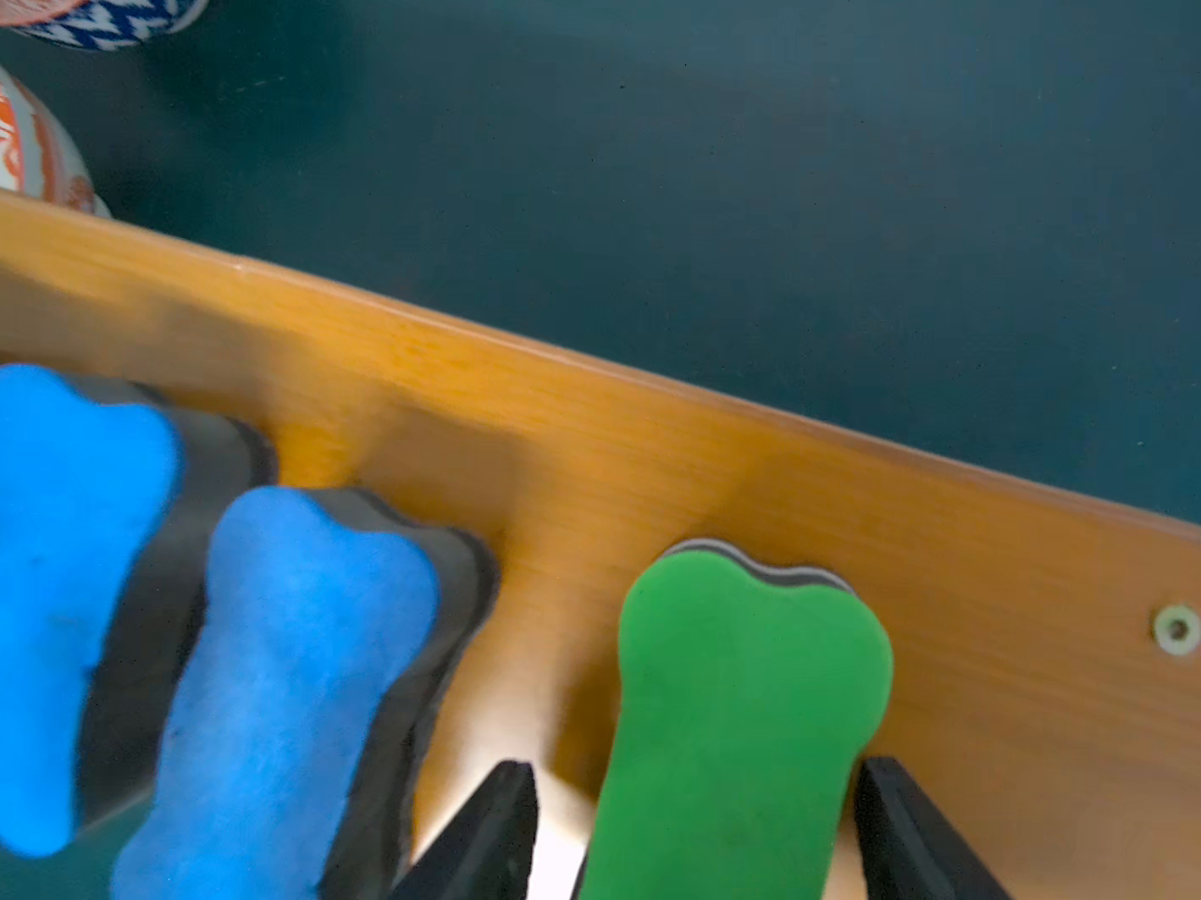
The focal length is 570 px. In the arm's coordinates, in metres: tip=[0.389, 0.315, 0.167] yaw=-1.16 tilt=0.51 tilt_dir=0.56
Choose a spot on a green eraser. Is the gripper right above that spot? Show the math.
Green eraser: at (729, 685)
Where the gripper would land: (704, 808)
Offset right in the picture ≈ 0.005 m
Offset up in the picture ≈ 0.023 m
Picture right, in the arm's axes = (cos(yaw), sin(yaw)) = (cos(-1.16), sin(-1.16)) = (0.399, -0.917)
Picture up, in the arm's axes = (-sin(yaw), cos(yaw)) = (0.917, 0.399)
Move = offset right × picture right + offset up × picture up = 0.005 × (0.399, -0.917) + 0.023 × (0.917, 0.399) = (0.023, 0.005) m
New position = tip + move = (0.389, 0.315) + (0.023, 0.005) = (0.412, 0.320) m
Distance to move = √(0.023² + 0.005²) = 0.024 m
Lined up (within 0.02 m)? 0.024 ≥ 0.02, so no
